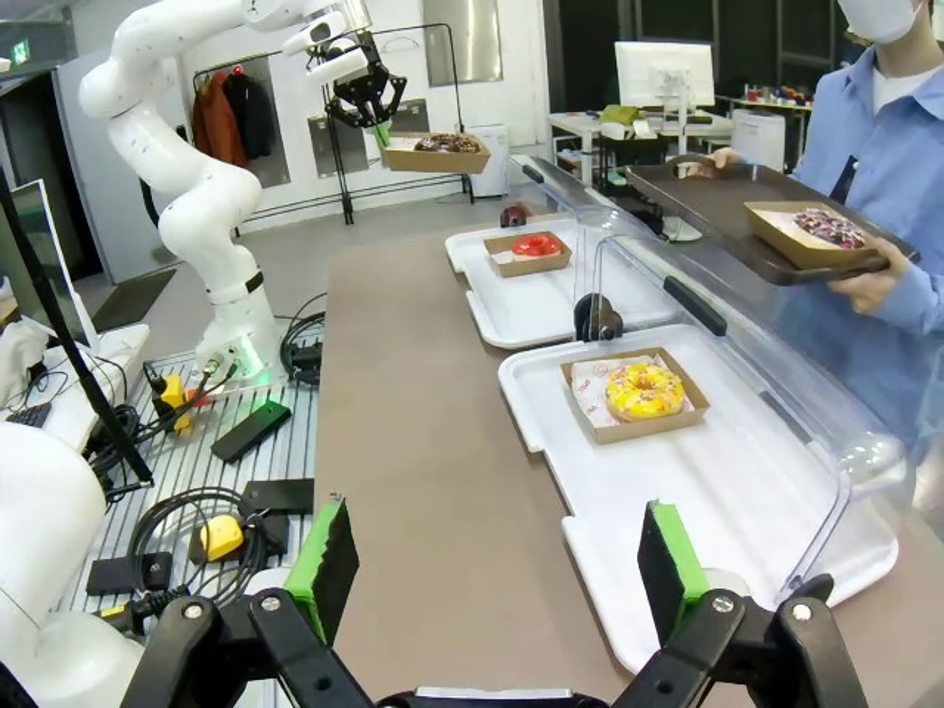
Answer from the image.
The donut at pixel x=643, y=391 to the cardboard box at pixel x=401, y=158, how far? ~446 millimetres
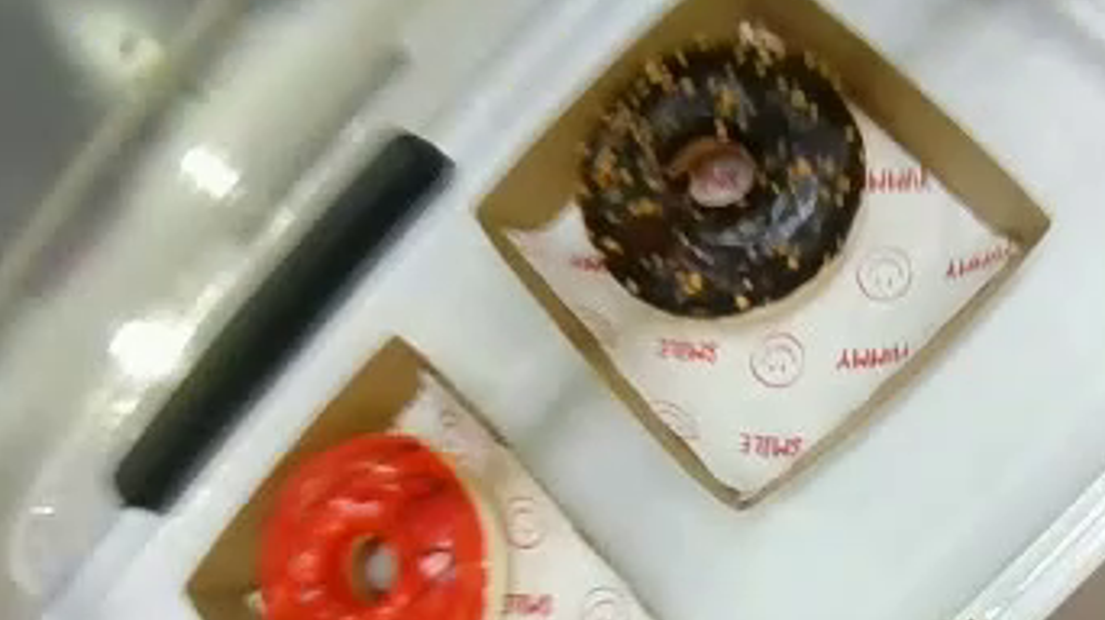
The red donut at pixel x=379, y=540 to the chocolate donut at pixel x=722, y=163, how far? ~167 millimetres
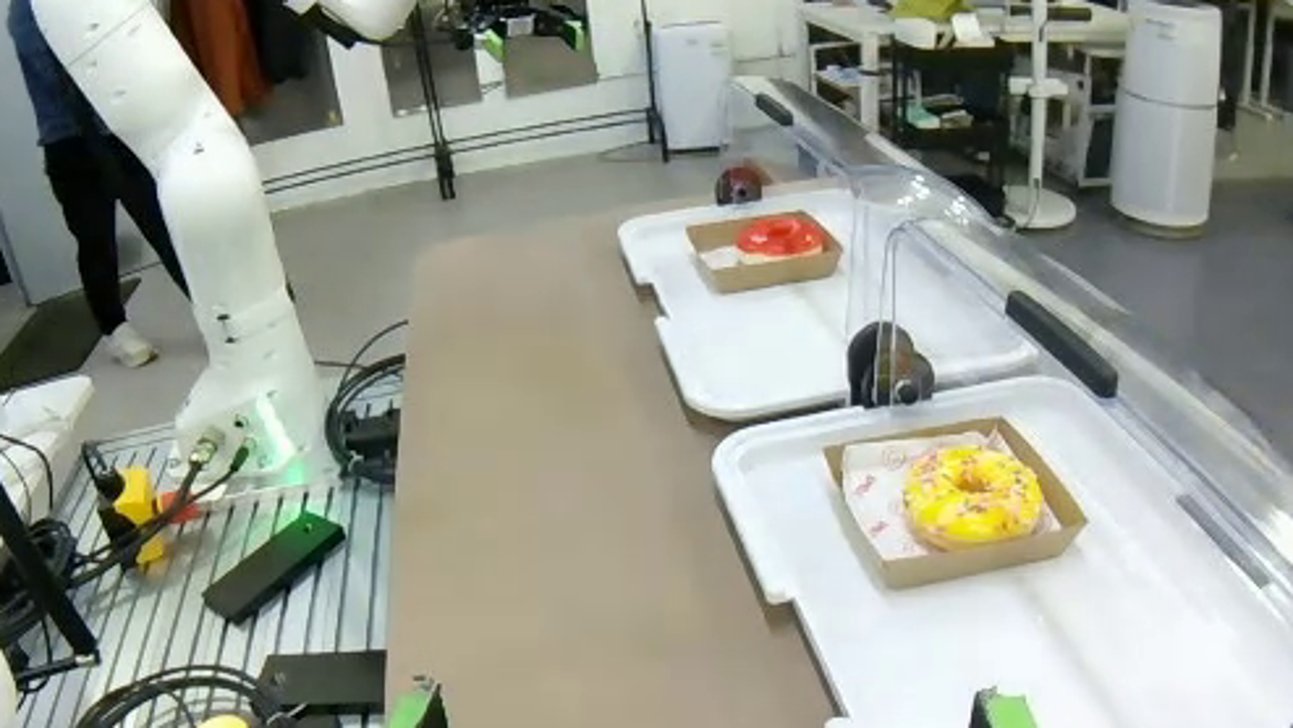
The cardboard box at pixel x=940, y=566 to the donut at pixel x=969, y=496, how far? ~58 millimetres
